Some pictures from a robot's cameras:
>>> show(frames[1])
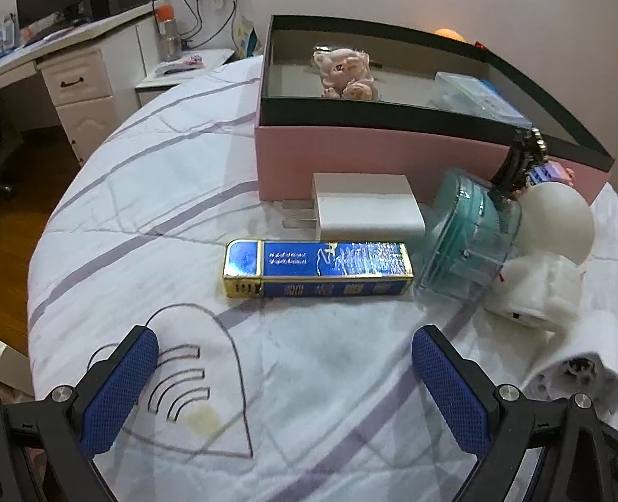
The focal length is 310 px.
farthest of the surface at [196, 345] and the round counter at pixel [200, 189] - The round counter at pixel [200, 189].
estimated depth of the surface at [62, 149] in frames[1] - 130.7 cm.
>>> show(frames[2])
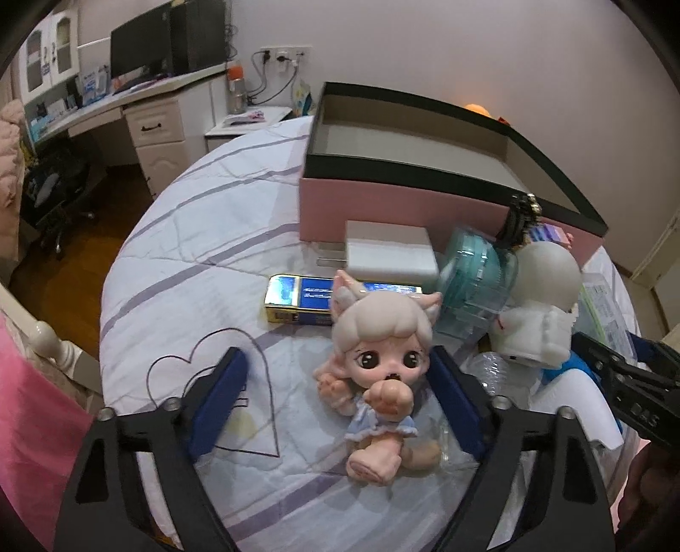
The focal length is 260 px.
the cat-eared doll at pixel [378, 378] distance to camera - 8.2 cm.
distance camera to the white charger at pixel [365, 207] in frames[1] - 13.5 cm.
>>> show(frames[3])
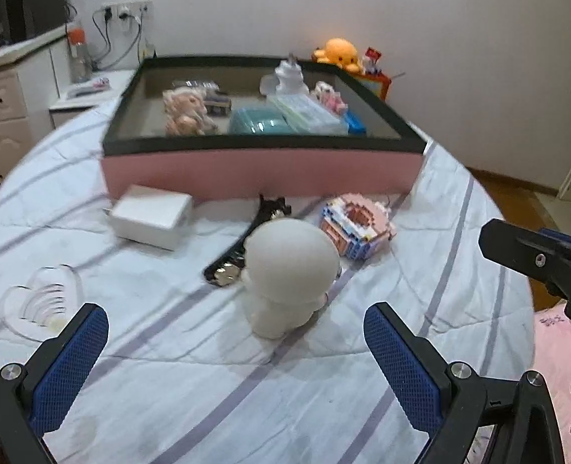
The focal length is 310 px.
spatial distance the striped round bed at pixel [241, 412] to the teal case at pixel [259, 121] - 21.2 cm.
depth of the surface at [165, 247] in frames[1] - 13.3 cm.
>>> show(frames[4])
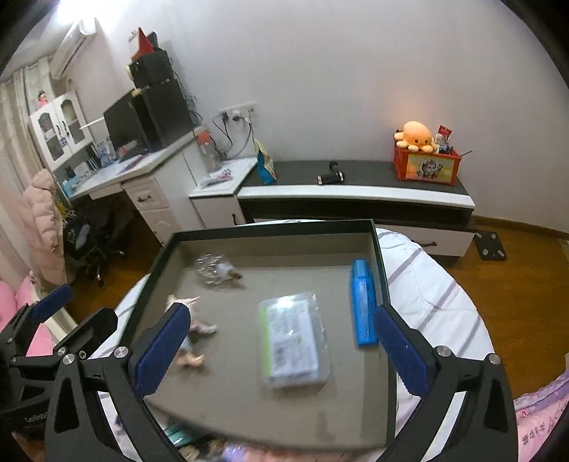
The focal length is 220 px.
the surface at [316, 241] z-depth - 26.9 cm.
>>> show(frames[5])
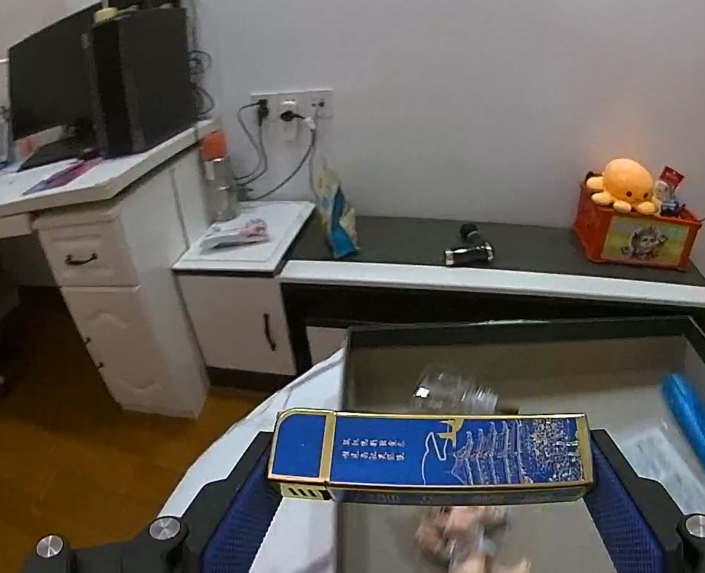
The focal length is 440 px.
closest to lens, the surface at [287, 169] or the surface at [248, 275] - The surface at [248, 275].
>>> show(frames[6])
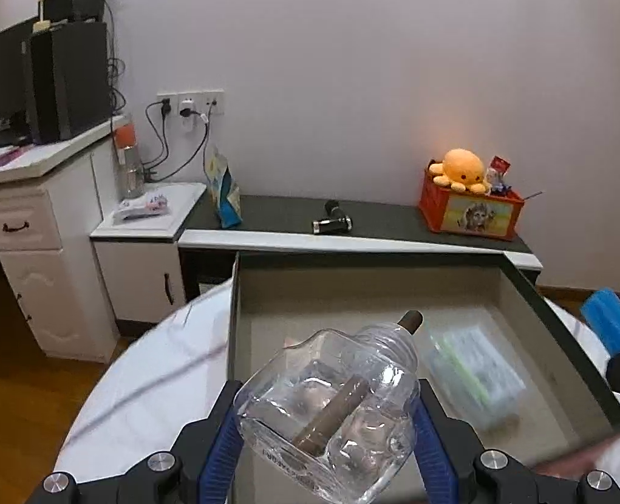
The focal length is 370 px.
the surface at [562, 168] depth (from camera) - 127.1 cm.
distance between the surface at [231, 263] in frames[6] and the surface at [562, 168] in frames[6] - 134.1 cm.
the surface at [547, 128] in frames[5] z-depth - 110.1 cm.
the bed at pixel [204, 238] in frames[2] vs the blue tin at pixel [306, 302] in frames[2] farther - The bed.
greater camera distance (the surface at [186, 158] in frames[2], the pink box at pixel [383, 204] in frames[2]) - The surface at [186, 158] in frames[2].
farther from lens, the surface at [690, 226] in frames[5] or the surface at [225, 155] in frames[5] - The surface at [225, 155] in frames[5].
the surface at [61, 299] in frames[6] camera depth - 97.4 cm.
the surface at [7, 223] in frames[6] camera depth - 81.4 cm.
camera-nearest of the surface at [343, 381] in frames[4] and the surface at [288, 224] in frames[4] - The surface at [343, 381] in frames[4].
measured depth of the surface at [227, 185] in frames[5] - 125.3 cm.
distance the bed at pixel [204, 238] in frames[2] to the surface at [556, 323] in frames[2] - 20.2 cm.
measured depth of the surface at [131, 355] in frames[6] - 29.3 cm.
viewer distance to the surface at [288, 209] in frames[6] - 127.2 cm.
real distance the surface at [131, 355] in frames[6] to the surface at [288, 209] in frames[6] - 101.0 cm.
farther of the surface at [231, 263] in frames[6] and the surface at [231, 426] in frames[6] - The surface at [231, 263] in frames[6].
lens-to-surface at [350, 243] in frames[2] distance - 13.7 cm.
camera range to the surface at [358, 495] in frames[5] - 9.1 cm.
